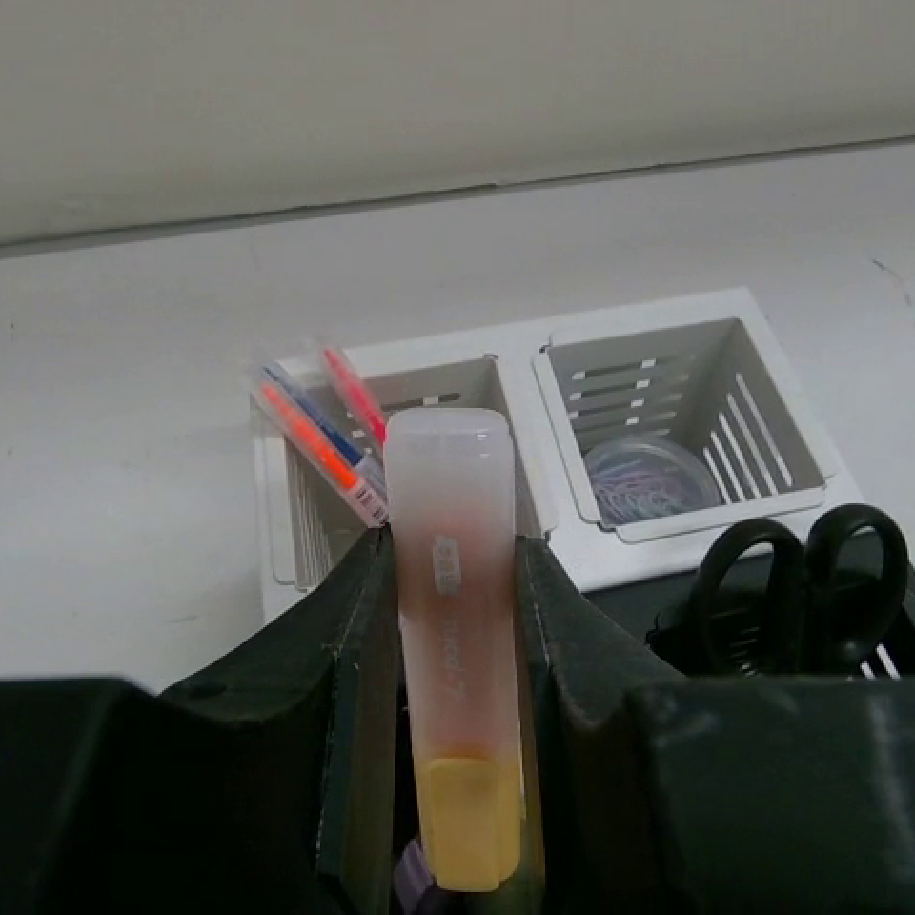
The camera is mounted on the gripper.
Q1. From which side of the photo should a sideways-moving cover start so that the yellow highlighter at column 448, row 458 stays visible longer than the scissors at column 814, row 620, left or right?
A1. right

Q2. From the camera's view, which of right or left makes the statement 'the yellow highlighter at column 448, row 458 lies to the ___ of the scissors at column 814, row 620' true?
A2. left

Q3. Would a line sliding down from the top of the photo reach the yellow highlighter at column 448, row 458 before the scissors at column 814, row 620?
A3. yes

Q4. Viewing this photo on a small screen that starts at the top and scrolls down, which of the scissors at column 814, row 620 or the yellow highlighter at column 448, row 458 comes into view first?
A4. the yellow highlighter

